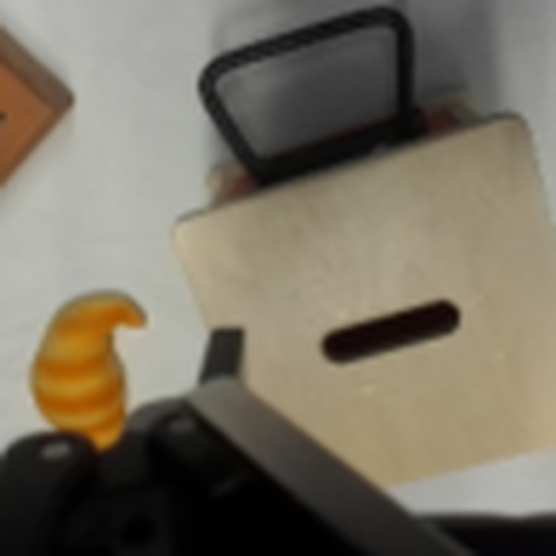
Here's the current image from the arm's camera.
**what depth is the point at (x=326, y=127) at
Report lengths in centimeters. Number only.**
38.4

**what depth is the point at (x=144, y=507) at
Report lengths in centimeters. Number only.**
10.5

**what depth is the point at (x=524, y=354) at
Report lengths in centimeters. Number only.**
31.4

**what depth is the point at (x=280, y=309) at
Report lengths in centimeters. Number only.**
30.9

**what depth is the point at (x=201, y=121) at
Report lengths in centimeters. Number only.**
38.5

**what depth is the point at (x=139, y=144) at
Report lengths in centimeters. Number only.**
39.1

